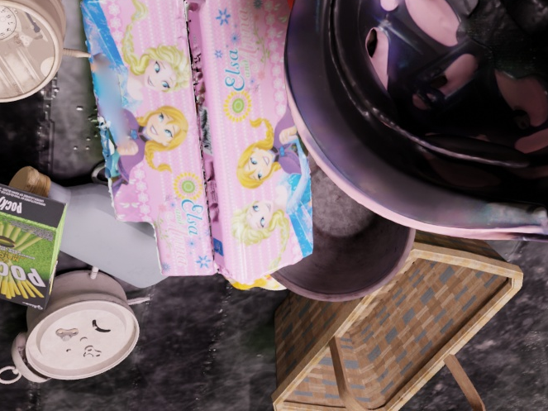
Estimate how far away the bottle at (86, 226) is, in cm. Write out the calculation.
Edges: (9, 184), (159, 259)
Real span ~ 14.3 cm
Apparent span = sqrt((159 - 9)**2 + (259 - 184)**2) = 168 px
Focal length ~ 760 px
Depth = focal length * real span / apparent span = 760 * 14.3 / 168 = 64.7 cm
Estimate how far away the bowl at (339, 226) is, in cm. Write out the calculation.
Edges: (307, 157), (415, 234)
Real span ~ 11.3 cm
Apparent span = sqrt((415 - 307)**2 + (234 - 157)**2) = 133 px
Depth = focal length * real span / apparent span = 760 * 11.3 / 133 = 64.6 cm
